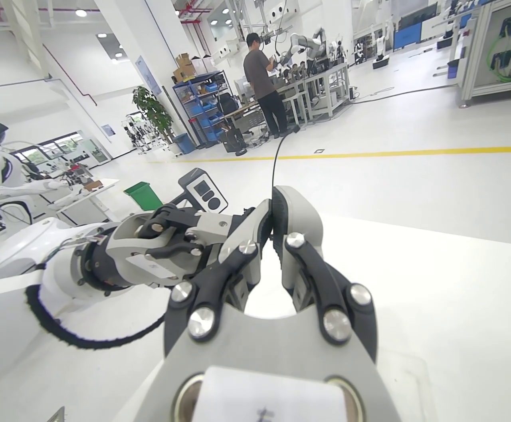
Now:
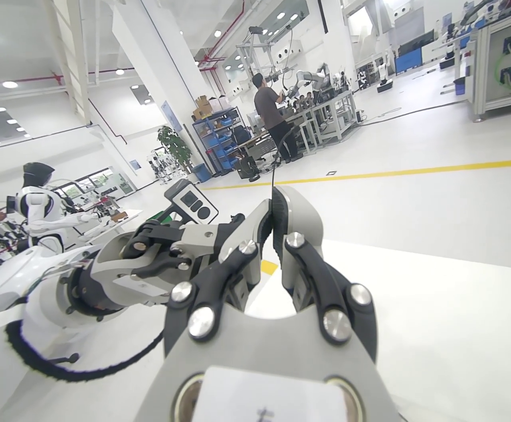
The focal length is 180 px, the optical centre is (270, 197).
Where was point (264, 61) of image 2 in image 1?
[256, 19]
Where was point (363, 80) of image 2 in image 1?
[360, 53]
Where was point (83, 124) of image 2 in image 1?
[40, 76]
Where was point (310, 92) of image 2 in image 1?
[304, 62]
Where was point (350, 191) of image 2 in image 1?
[336, 170]
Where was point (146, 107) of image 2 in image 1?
[118, 62]
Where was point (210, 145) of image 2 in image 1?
[193, 113]
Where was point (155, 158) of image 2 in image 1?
[131, 124]
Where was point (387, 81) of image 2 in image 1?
[384, 57]
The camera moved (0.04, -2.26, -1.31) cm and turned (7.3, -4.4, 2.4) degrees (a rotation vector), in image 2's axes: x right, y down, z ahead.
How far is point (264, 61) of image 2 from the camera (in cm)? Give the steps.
In image 1: (256, 19)
Lens distortion: small
Without the rotation = (256, 19) rotated by (-7.3, 4.4, -2.4) degrees = (264, 60)
Shift in y = 60 − 61 = -1 px, too small to triangulate
Estimated depth ≈ 410.0 cm
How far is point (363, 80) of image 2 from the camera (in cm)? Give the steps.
In image 1: (360, 53)
Lens distortion: small
Without the rotation = (360, 53) rotated by (-7.3, 4.4, -2.4) degrees = (363, 79)
Shift in y = 79 − 80 = -1 px, too small to triangulate
Estimated depth ≈ 551.2 cm
